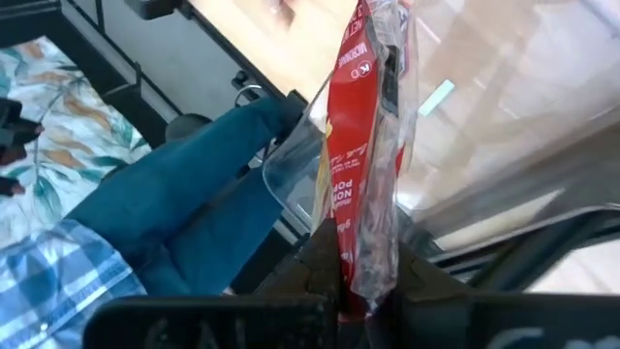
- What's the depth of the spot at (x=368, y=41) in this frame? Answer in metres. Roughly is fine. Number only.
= 0.09
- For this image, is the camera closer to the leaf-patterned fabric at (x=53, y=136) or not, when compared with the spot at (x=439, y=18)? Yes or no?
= no
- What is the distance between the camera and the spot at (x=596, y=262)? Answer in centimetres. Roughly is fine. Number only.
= 28
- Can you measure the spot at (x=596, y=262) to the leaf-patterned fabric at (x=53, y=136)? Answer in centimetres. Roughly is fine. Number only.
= 250
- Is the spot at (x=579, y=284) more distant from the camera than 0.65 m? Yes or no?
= no
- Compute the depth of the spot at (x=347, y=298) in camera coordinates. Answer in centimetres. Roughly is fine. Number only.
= 7
